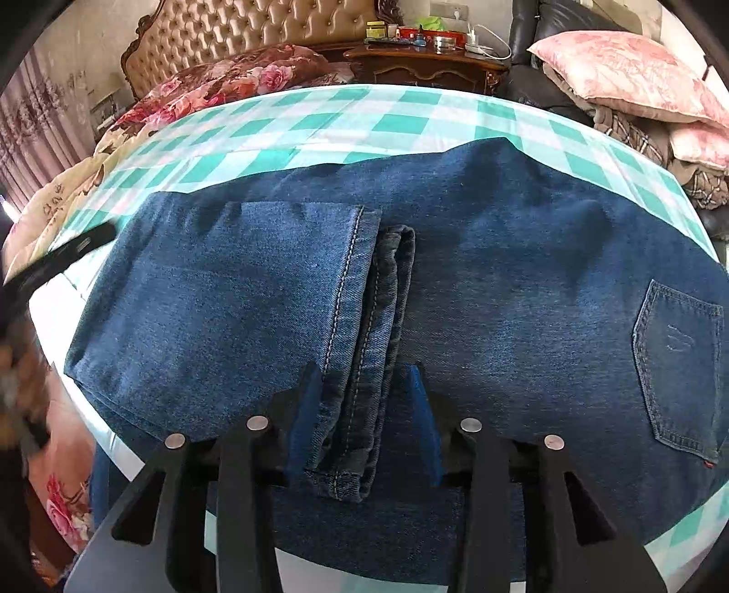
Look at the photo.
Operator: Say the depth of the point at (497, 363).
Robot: Maybe 121 millimetres.
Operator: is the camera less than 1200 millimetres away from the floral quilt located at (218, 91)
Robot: Yep.
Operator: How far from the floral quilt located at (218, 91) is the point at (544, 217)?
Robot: Estimated: 965 millimetres.
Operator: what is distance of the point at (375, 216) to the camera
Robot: Its depth is about 151 millimetres.
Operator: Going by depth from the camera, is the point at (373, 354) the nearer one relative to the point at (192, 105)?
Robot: Yep.
